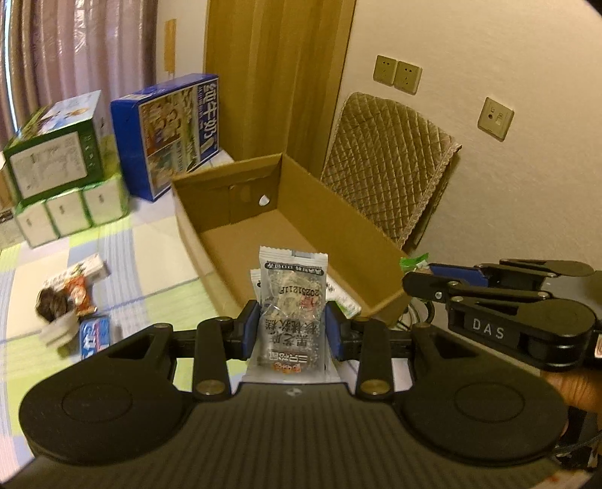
### Identify whichever of point (266,46) and point (377,199) lies farther from the camera.
point (377,199)

### In three-dimensional space, how far apart are point (285,296) and point (377,199) (centimeters)? Leave out the unit.
76.2

### Estimate depth: point (157,240). (in centimeters) Leave out the unit.
47.7

### Please give distance of point (506,266) from point (157,240). (in centimeters) Leave out the unit.
51.6

### From where the camera stands, is point (271,169) or point (506,266) closer?
point (506,266)

### How far apart are point (266,46) and point (468,61) in real space, point to point (centimeters)? Leave out the unit.
55.4

